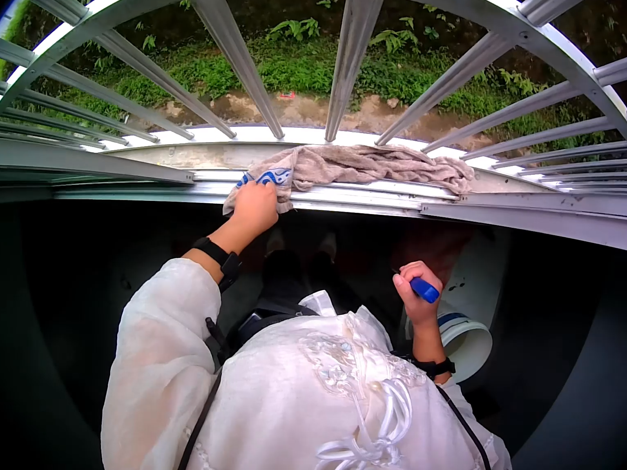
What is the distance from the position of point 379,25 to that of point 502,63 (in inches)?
46.60

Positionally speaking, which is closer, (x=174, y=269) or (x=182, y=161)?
(x=174, y=269)

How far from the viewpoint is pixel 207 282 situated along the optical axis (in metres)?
0.305

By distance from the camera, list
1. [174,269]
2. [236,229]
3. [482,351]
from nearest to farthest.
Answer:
[174,269], [236,229], [482,351]

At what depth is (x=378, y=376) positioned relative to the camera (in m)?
0.213

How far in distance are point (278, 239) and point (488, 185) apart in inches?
37.72

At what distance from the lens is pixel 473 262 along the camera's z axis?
109.0 centimetres

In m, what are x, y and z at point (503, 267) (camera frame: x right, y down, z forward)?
(1.034, 0.187, 1.071)

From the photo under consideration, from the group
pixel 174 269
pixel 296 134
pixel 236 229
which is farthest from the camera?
pixel 296 134

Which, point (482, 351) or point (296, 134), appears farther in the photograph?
point (482, 351)

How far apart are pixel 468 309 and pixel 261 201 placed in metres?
1.275

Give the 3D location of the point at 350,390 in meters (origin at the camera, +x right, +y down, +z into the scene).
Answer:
(0.033, 0.144, 0.197)

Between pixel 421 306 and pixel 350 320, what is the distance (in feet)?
0.352

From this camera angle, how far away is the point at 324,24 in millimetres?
1538

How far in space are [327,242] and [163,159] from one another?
84.1 cm

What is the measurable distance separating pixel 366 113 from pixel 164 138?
5.688 feet

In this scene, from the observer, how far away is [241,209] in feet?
1.267

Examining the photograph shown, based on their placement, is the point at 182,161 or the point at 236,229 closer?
the point at 236,229

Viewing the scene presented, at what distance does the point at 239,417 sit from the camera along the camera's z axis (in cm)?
14.4

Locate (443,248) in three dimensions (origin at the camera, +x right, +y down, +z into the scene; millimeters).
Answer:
(621, 66, 1082)

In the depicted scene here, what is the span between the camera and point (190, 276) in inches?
11.17

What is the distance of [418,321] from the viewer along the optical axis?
1.140 feet

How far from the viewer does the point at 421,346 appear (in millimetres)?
347
